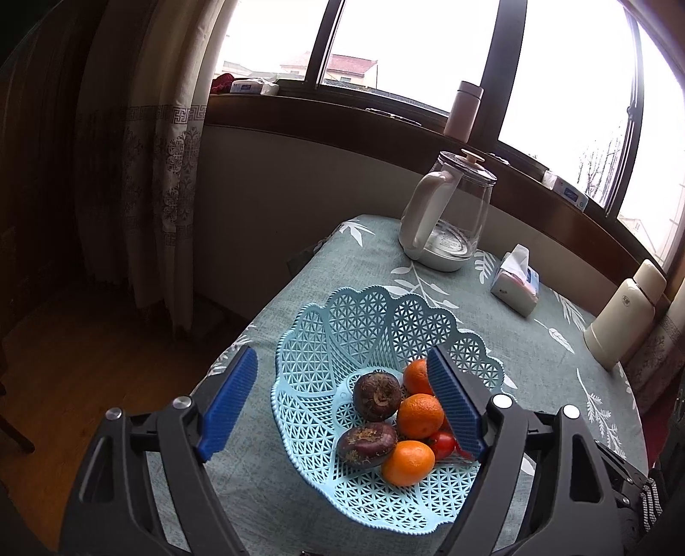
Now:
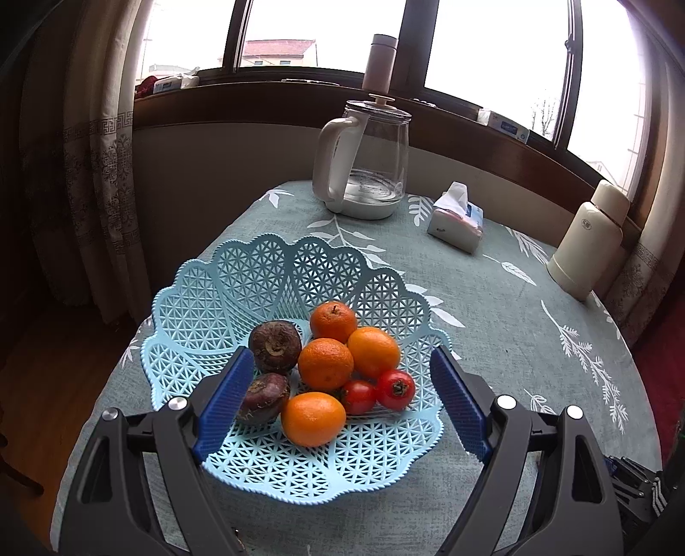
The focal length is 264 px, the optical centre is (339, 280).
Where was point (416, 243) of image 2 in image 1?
[483, 302]
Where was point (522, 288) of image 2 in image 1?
[563, 355]
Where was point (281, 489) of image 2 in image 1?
[394, 524]
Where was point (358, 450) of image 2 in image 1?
[438, 489]
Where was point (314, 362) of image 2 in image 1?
[418, 416]
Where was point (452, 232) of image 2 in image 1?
[513, 295]
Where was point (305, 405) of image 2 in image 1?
[411, 453]
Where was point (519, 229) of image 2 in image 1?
[564, 293]
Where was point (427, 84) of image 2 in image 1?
[500, 137]
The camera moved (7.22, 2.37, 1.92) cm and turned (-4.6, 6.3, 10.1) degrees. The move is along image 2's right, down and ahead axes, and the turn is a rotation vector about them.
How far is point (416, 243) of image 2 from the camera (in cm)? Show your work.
Match in image 1: (483, 302)
Lens distortion: too large to triangulate
Estimated depth ≈ 38.5 cm
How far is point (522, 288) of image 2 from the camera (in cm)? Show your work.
Match in image 1: (563, 355)
Lens distortion: too large to triangulate
Estimated depth ≈ 35.0 cm
